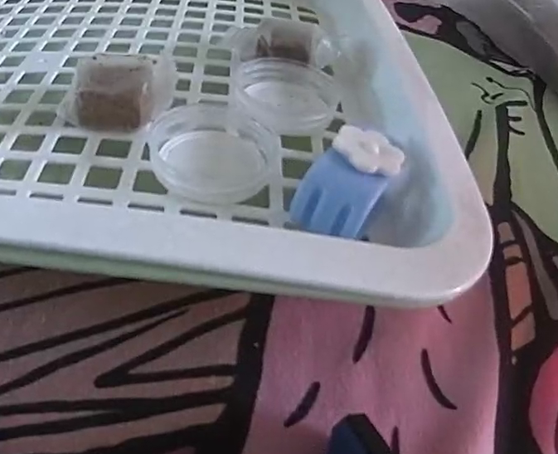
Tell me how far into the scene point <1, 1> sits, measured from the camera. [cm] Maybe 25.1 cm.
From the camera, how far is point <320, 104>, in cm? I'd estimate 19.9 cm.
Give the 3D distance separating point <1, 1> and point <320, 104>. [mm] 204 mm
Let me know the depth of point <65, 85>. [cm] Approximately 19.1 cm.
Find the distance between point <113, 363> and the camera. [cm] Its depth is about 12.3 cm.
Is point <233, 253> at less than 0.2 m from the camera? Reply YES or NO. YES.
